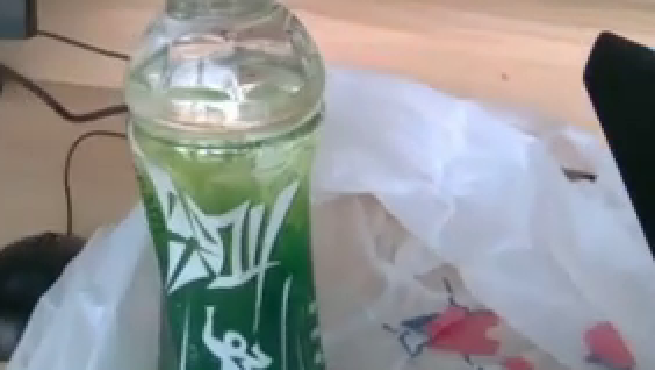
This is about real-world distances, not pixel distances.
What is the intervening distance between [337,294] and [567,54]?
0.266 metres

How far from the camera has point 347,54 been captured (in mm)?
598

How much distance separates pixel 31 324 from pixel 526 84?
39.1cm

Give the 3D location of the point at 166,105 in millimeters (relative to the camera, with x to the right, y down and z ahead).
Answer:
(-50, -24, 229)

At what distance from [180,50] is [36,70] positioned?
47.6 centimetres

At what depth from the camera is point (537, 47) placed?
563 millimetres

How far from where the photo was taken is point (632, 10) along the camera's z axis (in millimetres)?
534

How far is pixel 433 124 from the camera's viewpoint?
43.5 centimetres

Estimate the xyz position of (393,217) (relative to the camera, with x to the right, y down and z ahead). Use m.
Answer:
(0.035, 0.017, 0.432)

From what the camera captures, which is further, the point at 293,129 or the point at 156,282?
the point at 156,282

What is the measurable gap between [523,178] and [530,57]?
0.586 ft

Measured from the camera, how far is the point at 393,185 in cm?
43.4

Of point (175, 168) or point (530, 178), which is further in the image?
point (530, 178)

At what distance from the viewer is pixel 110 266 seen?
30.6 centimetres

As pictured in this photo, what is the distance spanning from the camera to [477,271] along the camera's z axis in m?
0.412

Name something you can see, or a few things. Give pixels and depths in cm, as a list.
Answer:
- bag (502,282): 40.5 cm
- bottle (228,254): 25.2 cm

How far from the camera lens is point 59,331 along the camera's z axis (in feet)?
0.963

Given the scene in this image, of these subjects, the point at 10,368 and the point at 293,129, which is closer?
the point at 293,129
